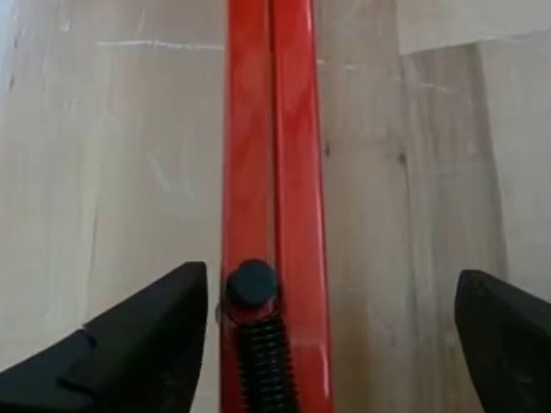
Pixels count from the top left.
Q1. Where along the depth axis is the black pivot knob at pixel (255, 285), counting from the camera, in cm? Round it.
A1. The camera is 10 centimetres from the black pivot knob at pixel (255, 285).

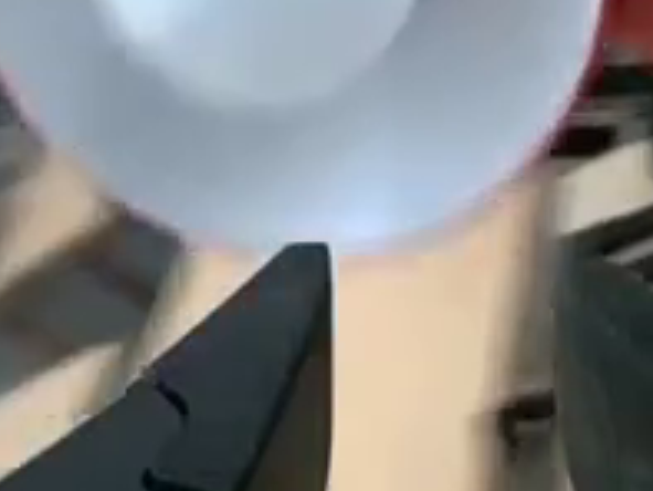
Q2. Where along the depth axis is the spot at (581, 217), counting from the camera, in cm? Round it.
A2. The camera is 104 centimetres from the spot at (581, 217).

